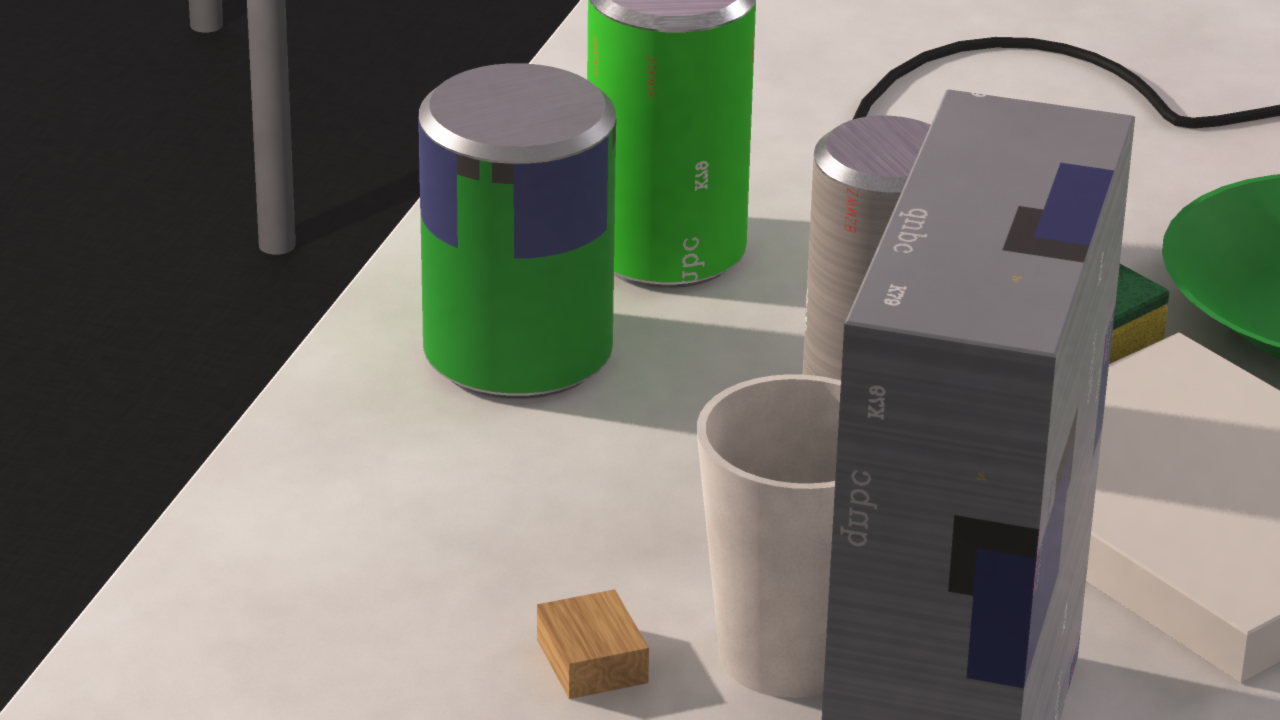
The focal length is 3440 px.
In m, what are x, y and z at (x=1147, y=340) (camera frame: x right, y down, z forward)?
(0.197, -0.008, 1.339)

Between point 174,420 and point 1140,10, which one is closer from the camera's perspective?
point 1140,10

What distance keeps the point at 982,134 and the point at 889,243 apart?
75 millimetres

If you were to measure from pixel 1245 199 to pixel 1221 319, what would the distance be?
10.4 cm

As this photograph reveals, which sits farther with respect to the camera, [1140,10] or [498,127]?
[1140,10]

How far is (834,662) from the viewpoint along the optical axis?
1.029 meters

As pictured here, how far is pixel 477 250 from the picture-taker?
4.206ft

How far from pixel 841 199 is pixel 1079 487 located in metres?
0.165

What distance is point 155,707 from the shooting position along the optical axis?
1.155 meters

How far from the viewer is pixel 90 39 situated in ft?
9.555

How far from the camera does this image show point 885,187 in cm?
119.6

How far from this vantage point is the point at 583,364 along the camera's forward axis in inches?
51.90

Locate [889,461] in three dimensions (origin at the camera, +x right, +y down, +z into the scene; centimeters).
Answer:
(7.1, 2.9, 98.7)

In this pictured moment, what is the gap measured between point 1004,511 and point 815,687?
0.644 feet

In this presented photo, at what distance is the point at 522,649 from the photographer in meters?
1.185

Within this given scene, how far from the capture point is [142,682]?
1166 millimetres

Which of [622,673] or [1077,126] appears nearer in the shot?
[1077,126]

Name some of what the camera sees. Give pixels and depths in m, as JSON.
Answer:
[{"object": "box", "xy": [976, 418], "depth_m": 0.971}]
